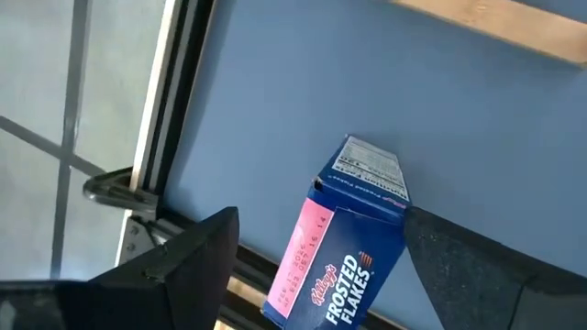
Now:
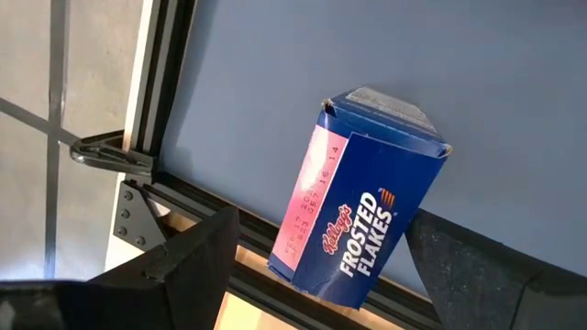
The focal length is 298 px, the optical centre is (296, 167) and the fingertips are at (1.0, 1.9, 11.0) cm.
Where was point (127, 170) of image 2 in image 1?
[133, 208]
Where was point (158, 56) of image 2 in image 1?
[167, 96]
